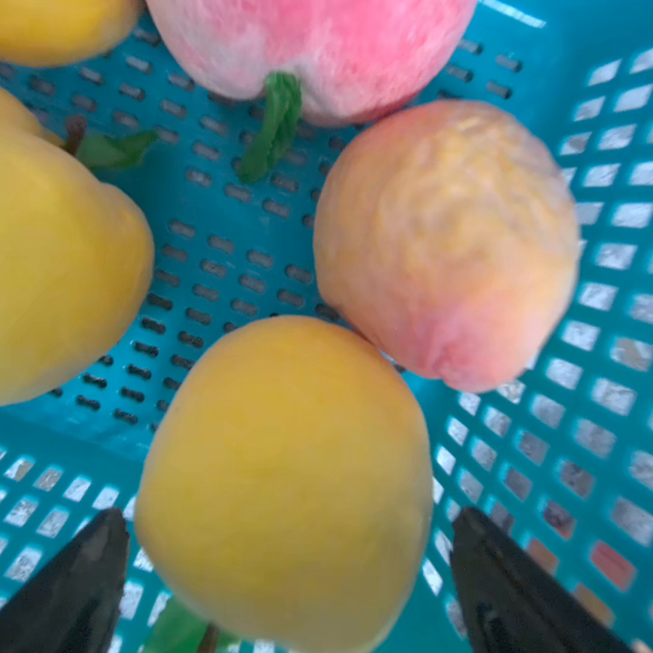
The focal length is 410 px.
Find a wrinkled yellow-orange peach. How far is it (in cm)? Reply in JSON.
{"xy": [444, 225], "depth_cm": 8.5}
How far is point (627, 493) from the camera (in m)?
0.088
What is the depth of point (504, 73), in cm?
14.0
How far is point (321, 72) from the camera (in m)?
0.093
